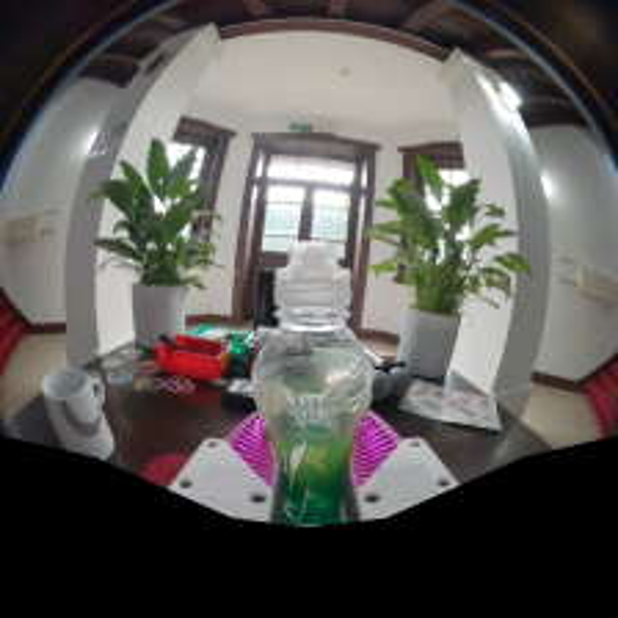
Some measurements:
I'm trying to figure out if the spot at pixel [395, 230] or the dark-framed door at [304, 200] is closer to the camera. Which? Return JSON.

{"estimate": "spot at pixel [395, 230]"}

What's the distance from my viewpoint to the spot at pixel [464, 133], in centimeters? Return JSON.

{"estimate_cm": 107.0}

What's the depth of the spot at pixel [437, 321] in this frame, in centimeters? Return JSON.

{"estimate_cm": 49.7}

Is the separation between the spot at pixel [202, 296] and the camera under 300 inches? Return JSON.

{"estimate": true}

